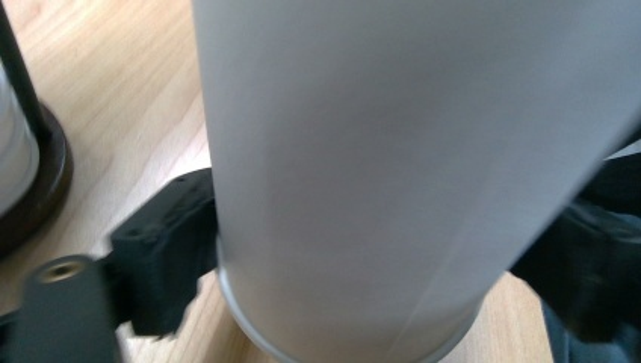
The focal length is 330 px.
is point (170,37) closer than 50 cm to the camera Yep
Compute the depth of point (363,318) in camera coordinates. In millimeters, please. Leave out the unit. 73
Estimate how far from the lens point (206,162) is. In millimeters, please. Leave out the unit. 180
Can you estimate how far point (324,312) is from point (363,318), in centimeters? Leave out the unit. 0.9
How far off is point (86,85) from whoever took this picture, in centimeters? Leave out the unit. 18.2
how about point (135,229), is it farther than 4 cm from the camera Yep
